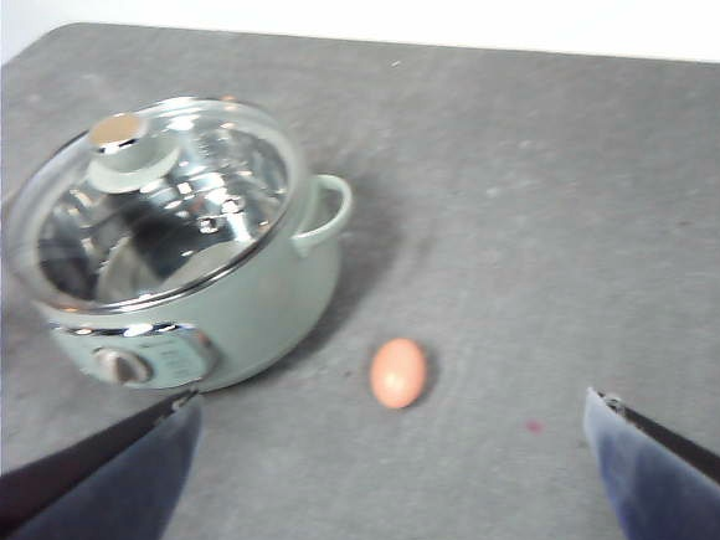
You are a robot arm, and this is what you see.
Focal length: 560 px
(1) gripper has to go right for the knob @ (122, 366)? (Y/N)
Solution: N.
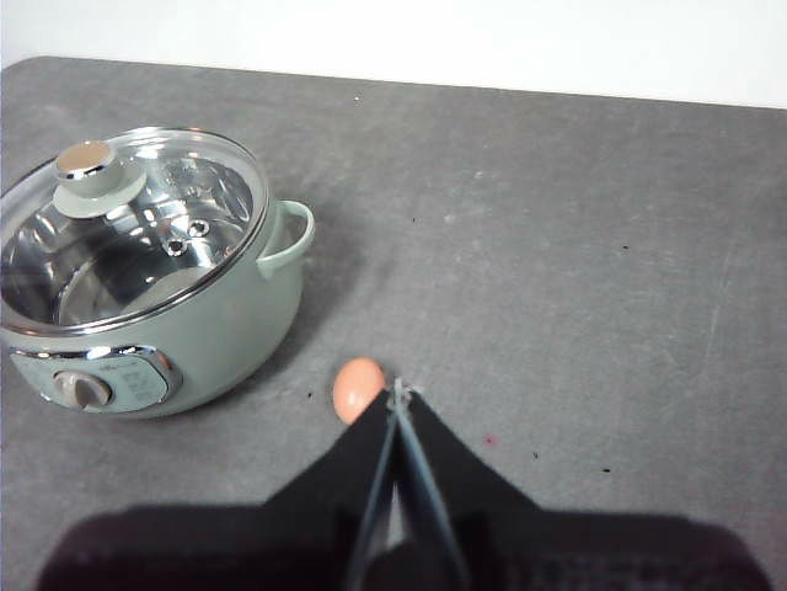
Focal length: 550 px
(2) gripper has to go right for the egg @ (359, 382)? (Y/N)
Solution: N.
